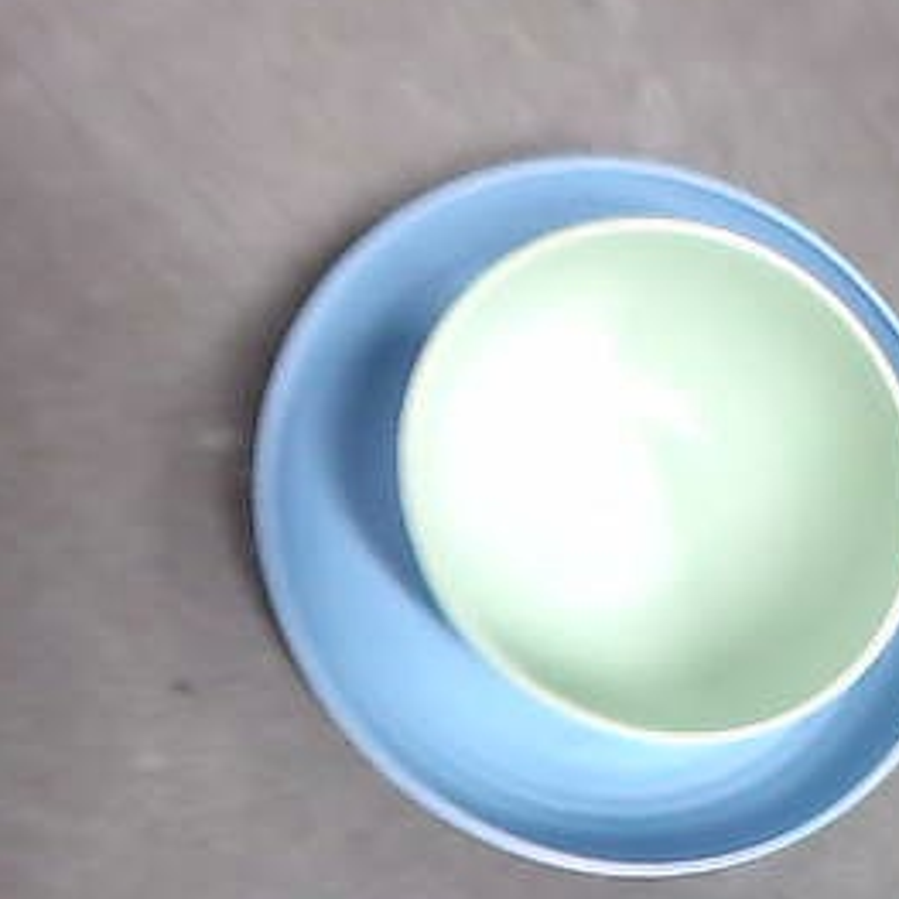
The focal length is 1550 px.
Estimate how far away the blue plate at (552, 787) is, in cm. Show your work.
Real span ≈ 20.2 cm
Edges: (348, 252), (877, 782)
Span in the image = sqrt((877 - 348)^2 + (782 - 252)^2) = 749 px
Depth = focal length * real span / span in the image = 1550 * 20.2 / 749 = 41.8 cm
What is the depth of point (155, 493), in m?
0.419
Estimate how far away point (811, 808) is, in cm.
41.7
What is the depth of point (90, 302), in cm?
42.7
